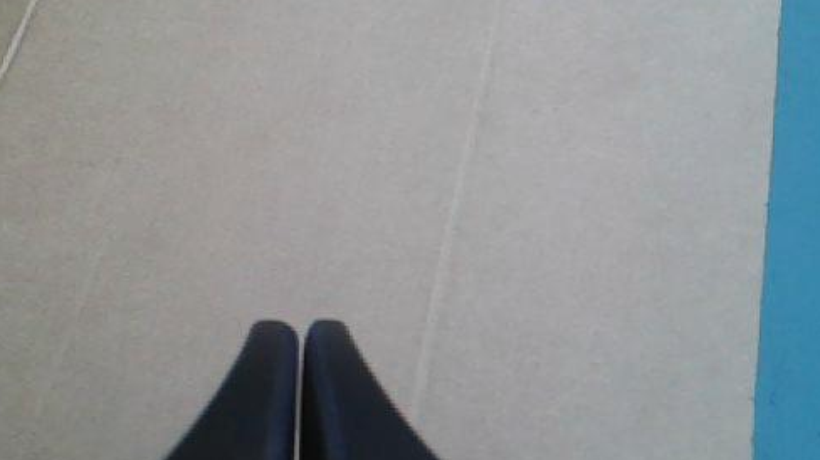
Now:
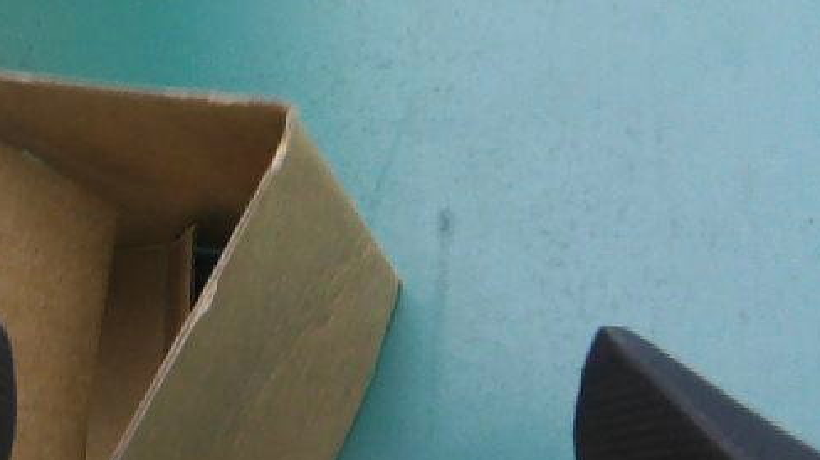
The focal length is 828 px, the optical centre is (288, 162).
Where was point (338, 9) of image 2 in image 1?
out of view
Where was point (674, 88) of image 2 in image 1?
out of view
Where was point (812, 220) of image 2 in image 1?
out of view
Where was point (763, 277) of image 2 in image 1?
out of view
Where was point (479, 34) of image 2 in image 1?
out of view
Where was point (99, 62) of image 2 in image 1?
out of view
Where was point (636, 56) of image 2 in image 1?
out of view
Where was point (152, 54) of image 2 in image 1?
out of view
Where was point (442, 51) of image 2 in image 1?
out of view
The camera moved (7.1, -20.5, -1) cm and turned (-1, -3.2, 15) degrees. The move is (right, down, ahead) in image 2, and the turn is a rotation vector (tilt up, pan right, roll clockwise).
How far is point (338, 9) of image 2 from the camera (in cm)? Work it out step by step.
Match in image 1: out of view, so can't triangulate
Depth by eye ≈ 38.8 cm
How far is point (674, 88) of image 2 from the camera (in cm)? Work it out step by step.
Match in image 1: out of view, so can't triangulate
Depth by eye ≈ 33.9 cm
